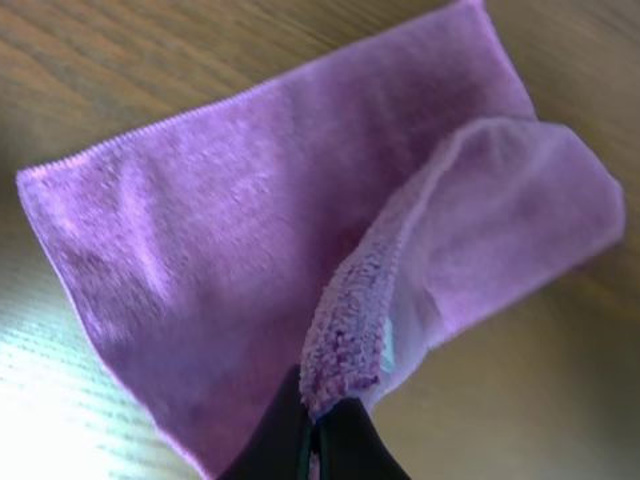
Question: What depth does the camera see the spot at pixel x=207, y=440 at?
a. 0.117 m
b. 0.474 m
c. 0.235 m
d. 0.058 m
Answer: c.

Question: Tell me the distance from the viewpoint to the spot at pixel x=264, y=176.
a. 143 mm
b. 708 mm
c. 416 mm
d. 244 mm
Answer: d.

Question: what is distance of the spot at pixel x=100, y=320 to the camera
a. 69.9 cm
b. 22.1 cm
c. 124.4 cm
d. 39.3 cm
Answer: b.

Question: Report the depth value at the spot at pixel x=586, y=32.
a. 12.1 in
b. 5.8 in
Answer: a.

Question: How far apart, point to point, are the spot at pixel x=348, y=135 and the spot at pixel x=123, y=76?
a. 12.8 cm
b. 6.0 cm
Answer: a.

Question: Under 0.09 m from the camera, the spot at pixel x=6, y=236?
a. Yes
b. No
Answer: b.

